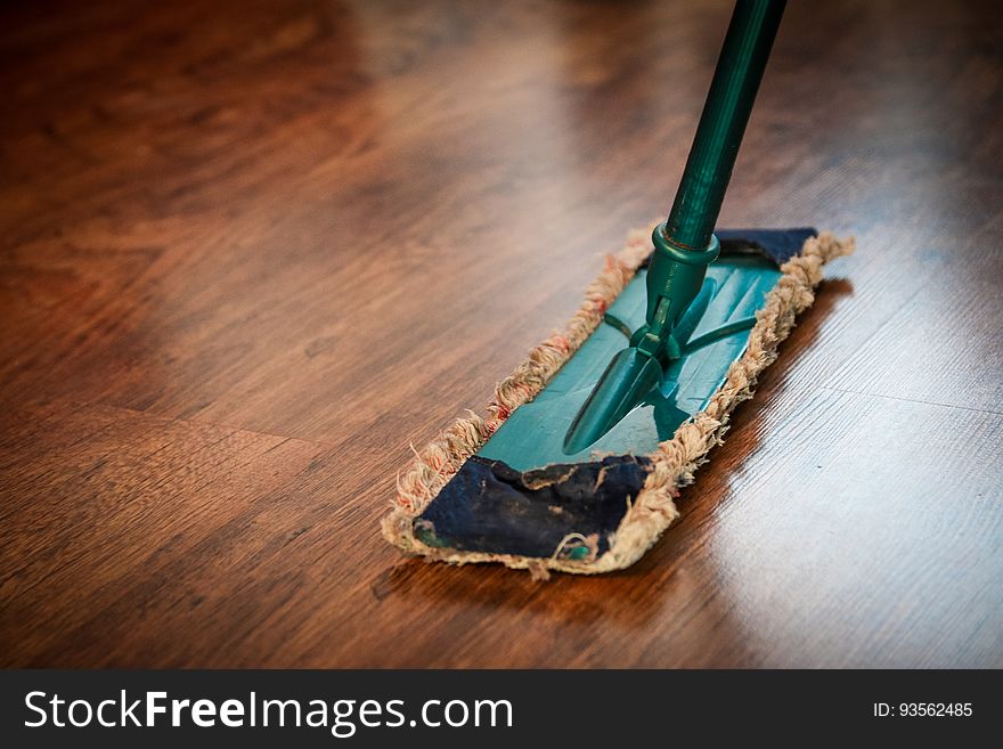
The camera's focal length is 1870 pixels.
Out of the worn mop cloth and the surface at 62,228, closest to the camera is the worn mop cloth.
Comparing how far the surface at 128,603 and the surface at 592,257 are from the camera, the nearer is the surface at 128,603.
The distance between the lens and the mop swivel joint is 1.06 metres.
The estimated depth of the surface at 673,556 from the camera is 0.94 metres.
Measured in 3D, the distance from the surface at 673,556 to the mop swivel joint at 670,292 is 0.18 metres.
